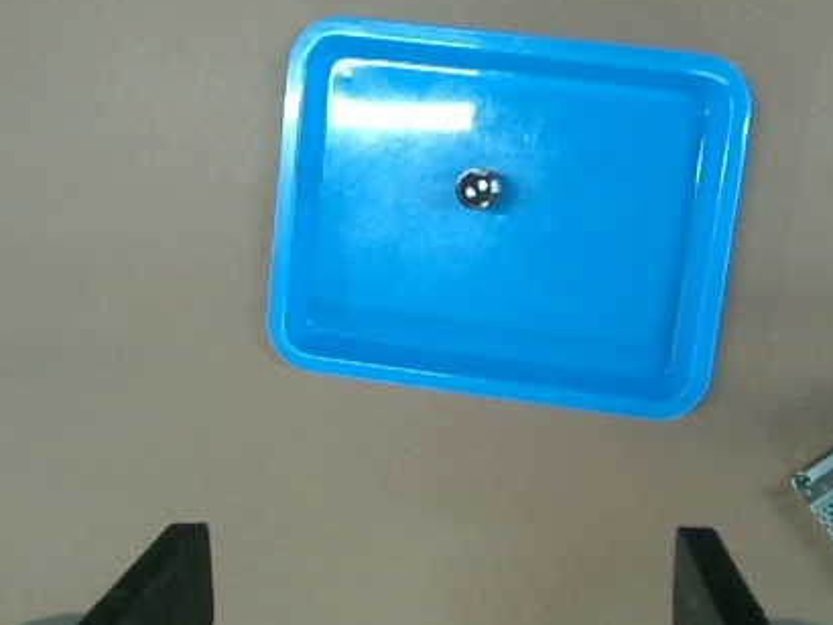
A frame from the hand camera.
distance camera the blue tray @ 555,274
about 60.4 centimetres

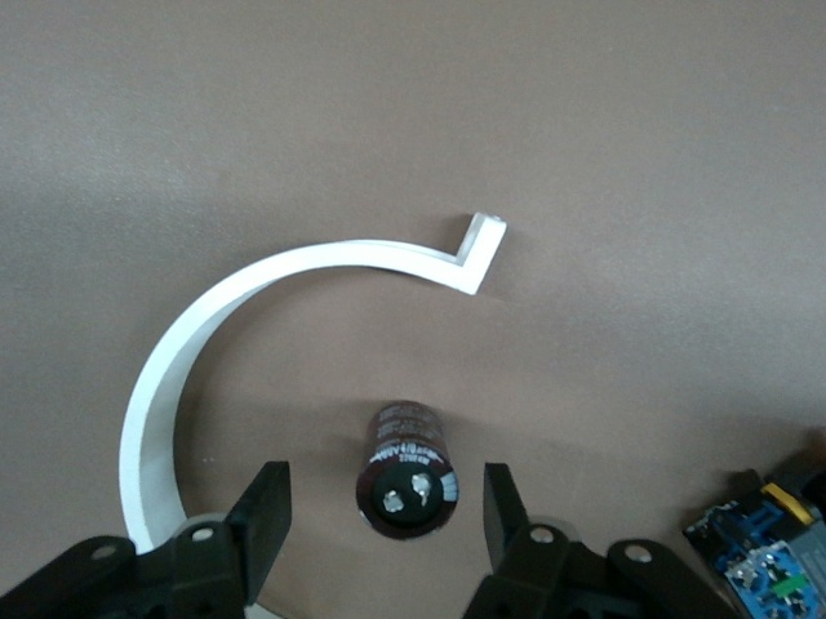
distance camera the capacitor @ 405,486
about 14.1 centimetres

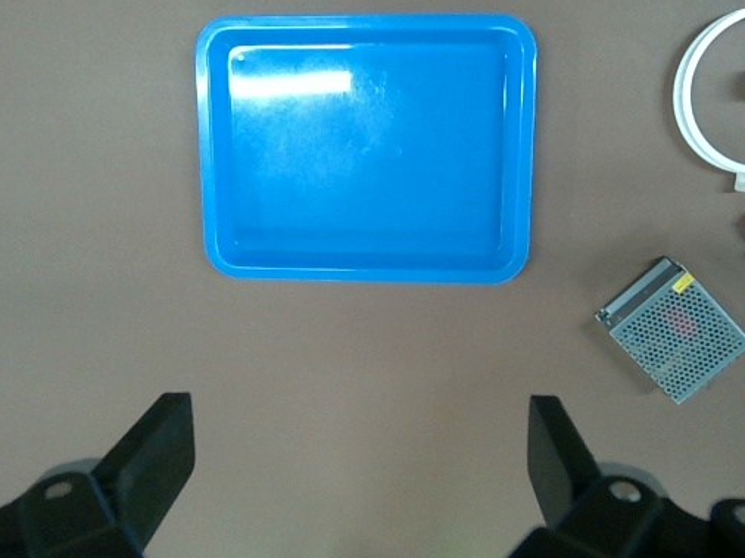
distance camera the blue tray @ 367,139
about 59.4 centimetres

